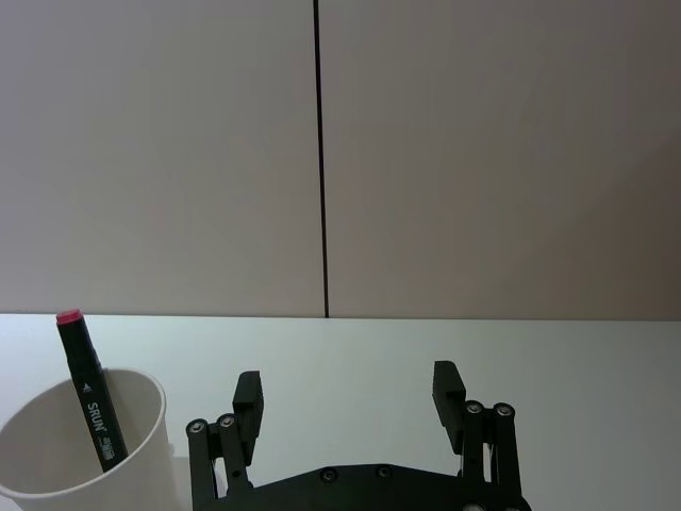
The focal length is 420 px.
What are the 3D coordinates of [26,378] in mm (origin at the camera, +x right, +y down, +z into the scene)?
(-314, 123, 418)

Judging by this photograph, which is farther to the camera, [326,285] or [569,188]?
[326,285]

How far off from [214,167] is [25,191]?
8.08 inches

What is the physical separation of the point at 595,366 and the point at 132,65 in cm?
53.2

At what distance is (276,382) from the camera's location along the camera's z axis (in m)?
0.41

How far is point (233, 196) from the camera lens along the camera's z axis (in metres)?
0.43

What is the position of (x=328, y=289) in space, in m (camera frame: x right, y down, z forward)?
(-0.011, 0.038, 0.480)

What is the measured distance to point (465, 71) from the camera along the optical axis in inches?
14.12

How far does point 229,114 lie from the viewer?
387mm

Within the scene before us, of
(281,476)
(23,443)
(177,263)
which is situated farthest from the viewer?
(177,263)

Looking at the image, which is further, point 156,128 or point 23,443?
point 156,128

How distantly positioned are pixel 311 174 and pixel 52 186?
26.9 centimetres

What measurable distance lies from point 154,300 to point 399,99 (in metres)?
0.36

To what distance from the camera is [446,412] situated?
15.8 cm

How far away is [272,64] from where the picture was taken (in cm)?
36.4

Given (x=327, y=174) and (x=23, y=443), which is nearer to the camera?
(x=23, y=443)

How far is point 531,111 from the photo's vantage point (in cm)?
37.1

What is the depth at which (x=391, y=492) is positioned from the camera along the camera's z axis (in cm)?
10.6

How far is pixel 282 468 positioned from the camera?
1.098 ft

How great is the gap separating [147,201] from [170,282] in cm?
10.0

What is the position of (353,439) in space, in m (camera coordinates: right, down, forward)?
(0.013, 0.157, 0.358)

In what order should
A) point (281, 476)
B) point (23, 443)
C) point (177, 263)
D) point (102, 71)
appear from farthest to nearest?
point (177, 263), point (102, 71), point (281, 476), point (23, 443)

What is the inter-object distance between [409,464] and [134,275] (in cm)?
35.6
